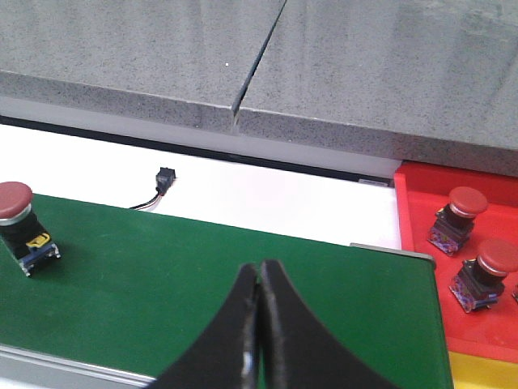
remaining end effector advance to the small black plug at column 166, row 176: 38.6 centimeters
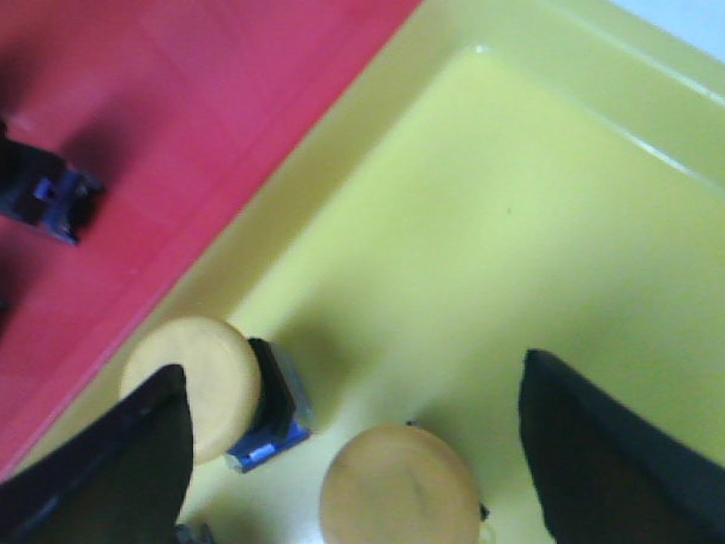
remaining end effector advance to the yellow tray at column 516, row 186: 12.9 centimeters
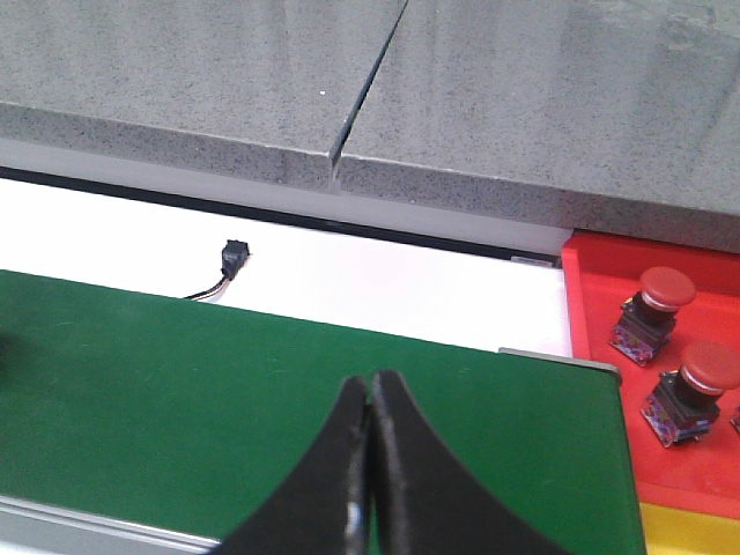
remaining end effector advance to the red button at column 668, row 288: 28.4 centimeters
